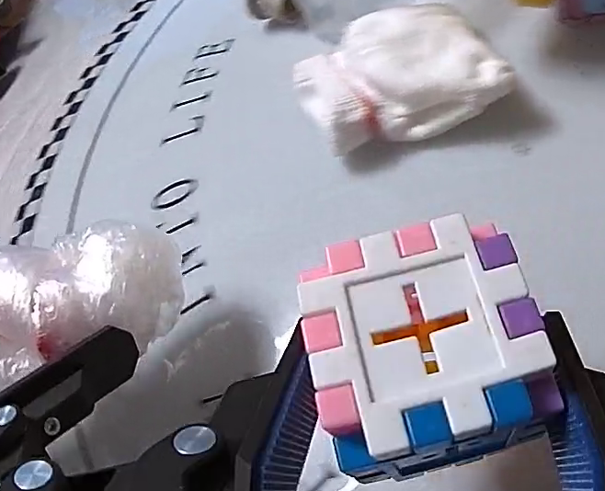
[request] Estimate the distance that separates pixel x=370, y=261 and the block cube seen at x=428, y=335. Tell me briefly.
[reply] The distance from pixel x=370, y=261 to the block cube seen at x=428, y=335 is 1.9 cm.
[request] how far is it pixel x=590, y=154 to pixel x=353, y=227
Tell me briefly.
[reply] The distance from pixel x=590, y=154 to pixel x=353, y=227 is 8.8 cm.
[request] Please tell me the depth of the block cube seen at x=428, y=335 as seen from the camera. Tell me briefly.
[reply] The block cube seen at x=428, y=335 is at a depth of 9.2 cm.
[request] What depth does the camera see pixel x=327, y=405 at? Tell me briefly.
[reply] From the lens, pixel x=327, y=405 is about 9.1 cm away.
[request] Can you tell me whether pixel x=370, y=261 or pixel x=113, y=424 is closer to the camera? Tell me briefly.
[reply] Of the two, pixel x=370, y=261 and pixel x=113, y=424, the one nearest the camera is pixel x=370, y=261.
